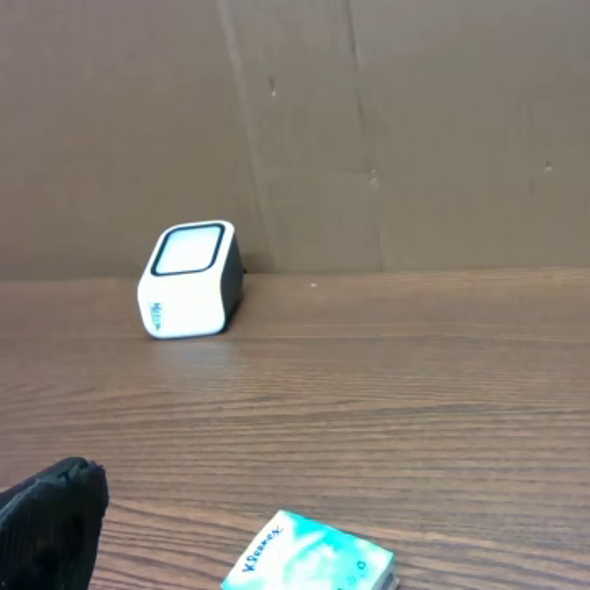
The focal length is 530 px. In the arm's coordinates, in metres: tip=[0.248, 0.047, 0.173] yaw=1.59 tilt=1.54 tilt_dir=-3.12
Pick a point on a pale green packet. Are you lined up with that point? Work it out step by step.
Pale green packet: at (305, 556)
Going straight down, the gripper lands: below the image
Gap right in the image ≈ -0.055 m
Gap up in the image ≈ 0.109 m
Image right, in the arm's axes = (cos(yaw), sin(yaw)) = (cos(1.59), sin(1.59)) = (-0.019, 1.000)
Image up, in the arm's axes = (-sin(yaw), cos(yaw)) = (-1.000, -0.019)
Move = gap right · image right + gap up · image up = -0.055 · (-0.019, 1.000) + 0.109 · (-1.000, -0.019) = (-0.108, -0.057) m
New position = tip + move = (0.248, 0.047) + (-0.108, -0.057) = (0.140, -0.010) m
Length of the move = √((-0.108)² + (-0.057)²) = 0.122 m
Lined up (within 0.02 m)? 0.122 ≥ 0.02, so no
